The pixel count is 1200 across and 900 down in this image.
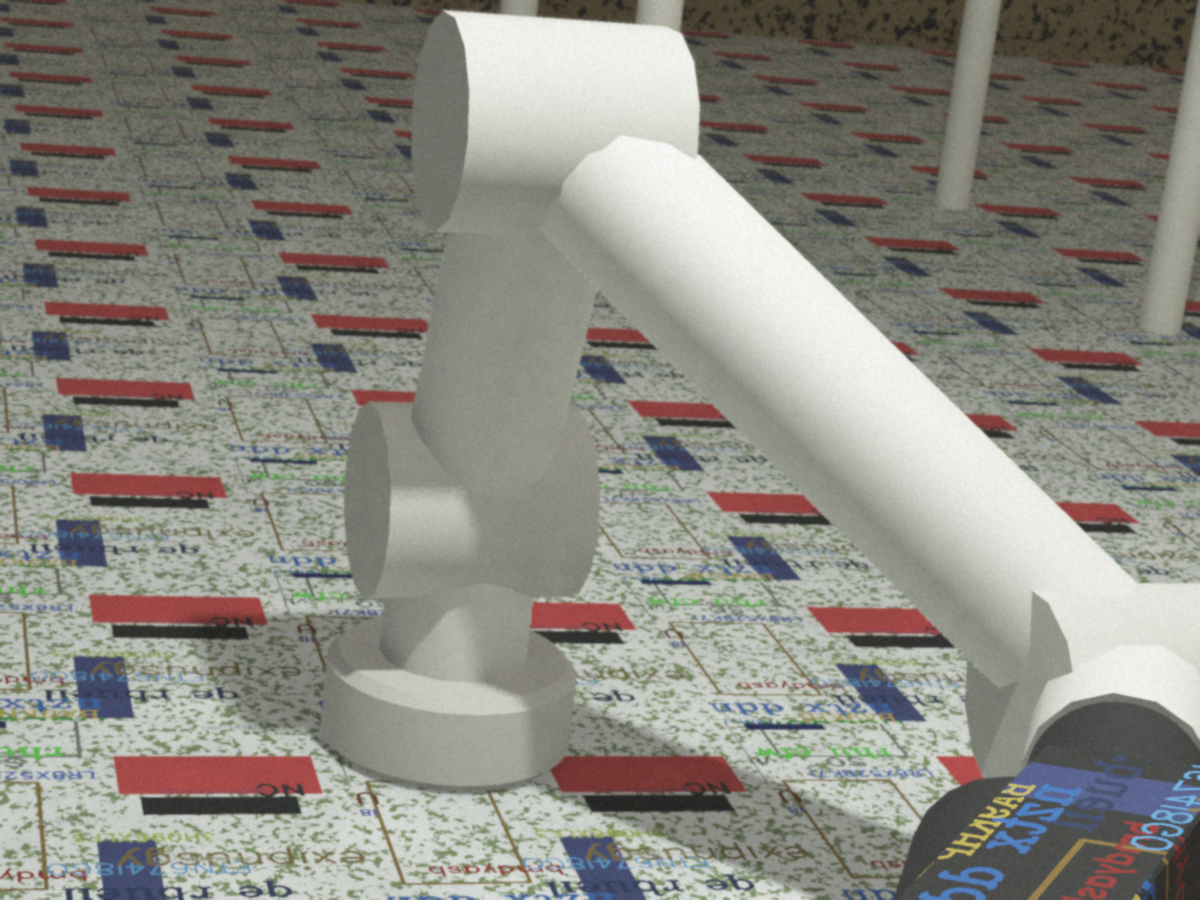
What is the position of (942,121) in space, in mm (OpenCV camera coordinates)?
(341, -327, 2478)

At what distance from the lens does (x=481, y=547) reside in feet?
2.80

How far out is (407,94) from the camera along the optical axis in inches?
89.23

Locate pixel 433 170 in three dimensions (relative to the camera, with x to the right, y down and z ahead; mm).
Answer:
(-53, -89, 792)

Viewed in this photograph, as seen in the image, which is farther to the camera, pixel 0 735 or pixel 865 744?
pixel 865 744

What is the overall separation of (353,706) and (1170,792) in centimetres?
45.2

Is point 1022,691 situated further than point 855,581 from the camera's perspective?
No

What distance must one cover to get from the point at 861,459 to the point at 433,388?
16.3cm

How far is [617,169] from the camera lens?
0.77 meters

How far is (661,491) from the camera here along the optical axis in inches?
48.27

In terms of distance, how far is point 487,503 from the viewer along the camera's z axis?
85.0 cm

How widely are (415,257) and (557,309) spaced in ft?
2.79

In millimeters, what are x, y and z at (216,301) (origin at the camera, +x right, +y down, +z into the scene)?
(-228, -88, 1479)

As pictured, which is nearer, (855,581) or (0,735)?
(0,735)

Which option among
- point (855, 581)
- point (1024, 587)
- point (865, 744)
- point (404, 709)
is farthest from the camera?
point (855, 581)

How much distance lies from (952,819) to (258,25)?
208.2 centimetres

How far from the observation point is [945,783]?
92.7 centimetres

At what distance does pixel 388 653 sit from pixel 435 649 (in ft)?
0.07

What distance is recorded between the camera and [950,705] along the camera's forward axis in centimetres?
100.1

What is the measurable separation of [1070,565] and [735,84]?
1.86m

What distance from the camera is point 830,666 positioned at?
1027 millimetres

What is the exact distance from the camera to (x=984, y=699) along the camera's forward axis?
764 millimetres

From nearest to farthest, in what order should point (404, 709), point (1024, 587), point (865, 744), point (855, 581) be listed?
1. point (1024, 587)
2. point (404, 709)
3. point (865, 744)
4. point (855, 581)
